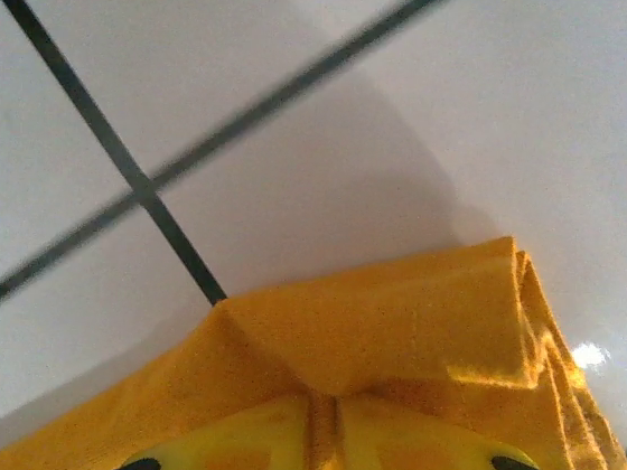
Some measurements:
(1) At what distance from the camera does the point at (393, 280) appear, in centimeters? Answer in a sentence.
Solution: The depth of the point at (393, 280) is 8.1 centimeters.
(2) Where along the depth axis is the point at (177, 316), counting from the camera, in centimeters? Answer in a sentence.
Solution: Along the camera's viewing axis, the point at (177, 316) is 9.2 centimeters out.
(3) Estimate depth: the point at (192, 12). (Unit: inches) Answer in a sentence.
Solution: The distance between the lens and the point at (192, 12) is 3.2 inches.
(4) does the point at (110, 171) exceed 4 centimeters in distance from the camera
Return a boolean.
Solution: true
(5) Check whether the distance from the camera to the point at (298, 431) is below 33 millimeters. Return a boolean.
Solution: false
